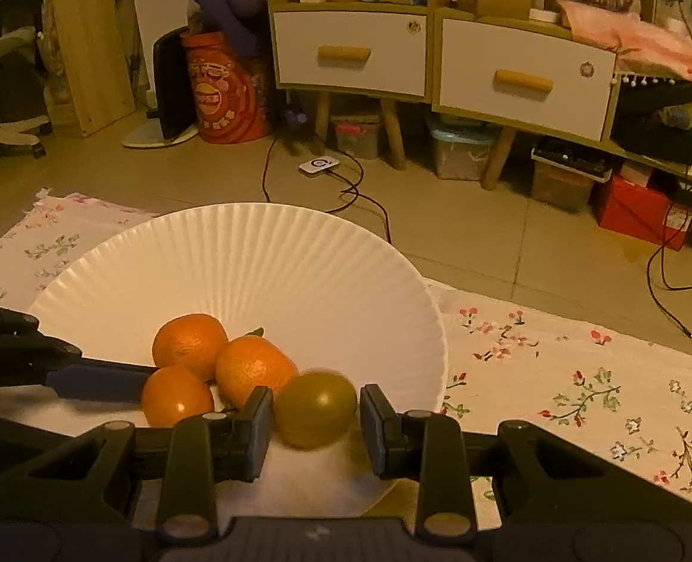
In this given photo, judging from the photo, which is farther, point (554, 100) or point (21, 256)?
point (554, 100)

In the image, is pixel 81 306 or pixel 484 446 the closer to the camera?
pixel 484 446

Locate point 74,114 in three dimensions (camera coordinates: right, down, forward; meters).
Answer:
(-1.024, -0.651, 1.379)

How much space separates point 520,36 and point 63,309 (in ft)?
2.881

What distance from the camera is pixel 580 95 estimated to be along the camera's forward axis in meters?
0.746

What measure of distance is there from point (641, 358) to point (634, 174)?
79.8cm

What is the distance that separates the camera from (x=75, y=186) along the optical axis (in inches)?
44.29

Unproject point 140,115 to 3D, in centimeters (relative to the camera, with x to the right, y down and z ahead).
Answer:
(-81.3, -67.2, 155.5)

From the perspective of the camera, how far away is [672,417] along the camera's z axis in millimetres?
184

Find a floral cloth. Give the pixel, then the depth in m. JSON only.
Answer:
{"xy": [618, 395], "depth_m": 0.198}

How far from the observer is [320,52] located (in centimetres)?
91.5

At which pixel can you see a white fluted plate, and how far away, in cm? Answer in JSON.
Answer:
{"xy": [260, 258], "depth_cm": 25.2}

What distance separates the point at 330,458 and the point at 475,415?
0.078 m

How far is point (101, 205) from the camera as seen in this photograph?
361mm

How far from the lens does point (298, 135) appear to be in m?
1.244

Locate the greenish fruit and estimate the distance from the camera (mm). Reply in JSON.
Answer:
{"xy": [316, 410], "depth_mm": 135}

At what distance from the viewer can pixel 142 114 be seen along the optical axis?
156.8 centimetres

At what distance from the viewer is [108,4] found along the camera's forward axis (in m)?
1.294

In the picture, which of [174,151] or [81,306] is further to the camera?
[174,151]

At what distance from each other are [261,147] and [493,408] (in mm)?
1145
